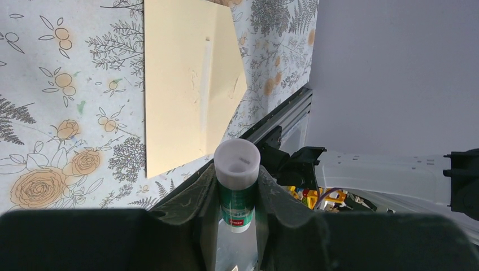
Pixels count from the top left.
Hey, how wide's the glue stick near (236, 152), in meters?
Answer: 0.016
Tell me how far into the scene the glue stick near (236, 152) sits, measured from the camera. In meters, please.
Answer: 0.106
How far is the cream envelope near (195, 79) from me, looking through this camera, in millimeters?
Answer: 323
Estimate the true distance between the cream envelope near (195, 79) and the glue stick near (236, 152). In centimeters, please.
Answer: 24.1
